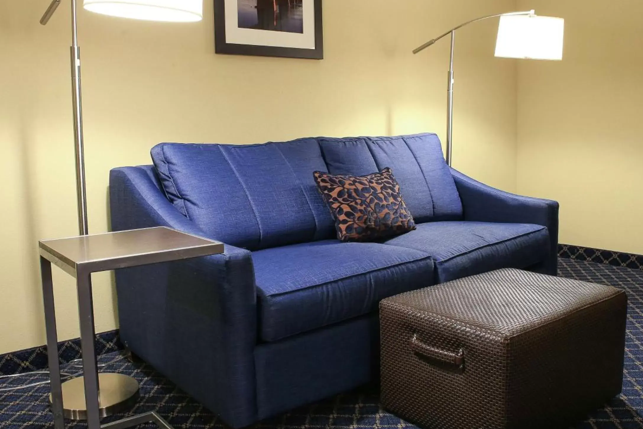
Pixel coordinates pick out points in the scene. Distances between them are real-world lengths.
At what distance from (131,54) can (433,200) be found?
59.3 inches

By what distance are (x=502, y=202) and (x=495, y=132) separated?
48.6 inches

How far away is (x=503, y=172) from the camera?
4153 mm

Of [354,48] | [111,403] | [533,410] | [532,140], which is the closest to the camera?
[533,410]

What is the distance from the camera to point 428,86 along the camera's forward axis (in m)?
3.61

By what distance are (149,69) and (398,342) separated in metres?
1.53

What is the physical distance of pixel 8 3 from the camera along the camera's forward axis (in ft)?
7.25

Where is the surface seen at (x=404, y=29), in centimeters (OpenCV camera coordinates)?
(47, -104, 346)

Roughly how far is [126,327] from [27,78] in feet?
3.33

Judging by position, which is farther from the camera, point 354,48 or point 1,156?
point 354,48

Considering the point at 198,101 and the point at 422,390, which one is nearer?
the point at 422,390

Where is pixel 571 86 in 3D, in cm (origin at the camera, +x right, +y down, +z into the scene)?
(156, -80, 386)

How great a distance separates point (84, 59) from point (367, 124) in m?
1.52

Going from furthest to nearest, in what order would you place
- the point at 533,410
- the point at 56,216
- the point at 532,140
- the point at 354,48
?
the point at 532,140 → the point at 354,48 → the point at 56,216 → the point at 533,410

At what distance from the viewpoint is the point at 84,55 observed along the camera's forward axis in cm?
239

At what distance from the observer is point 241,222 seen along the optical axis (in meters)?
2.28

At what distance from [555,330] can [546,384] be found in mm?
147

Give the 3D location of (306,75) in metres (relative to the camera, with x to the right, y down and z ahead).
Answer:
(-0.08, -0.69, 3.06)

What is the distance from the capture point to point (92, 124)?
2.43 m

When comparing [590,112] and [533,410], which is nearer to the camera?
[533,410]

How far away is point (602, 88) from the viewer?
12.2 feet

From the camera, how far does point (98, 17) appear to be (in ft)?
7.89

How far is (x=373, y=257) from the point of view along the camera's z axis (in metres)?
2.11
